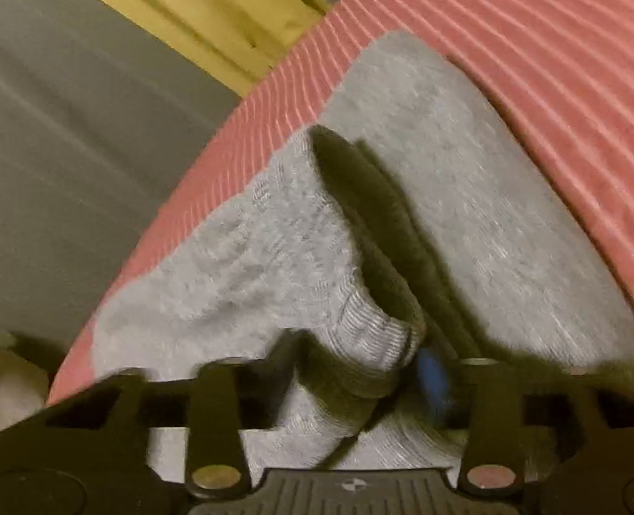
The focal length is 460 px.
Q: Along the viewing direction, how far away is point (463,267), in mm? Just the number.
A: 161
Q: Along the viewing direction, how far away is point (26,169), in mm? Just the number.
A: 1082
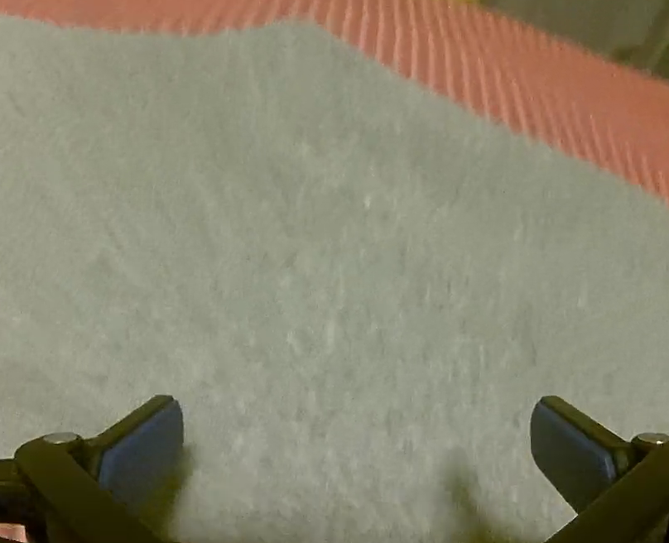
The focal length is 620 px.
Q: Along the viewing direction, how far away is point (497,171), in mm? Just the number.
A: 279
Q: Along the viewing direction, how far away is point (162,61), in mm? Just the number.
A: 264
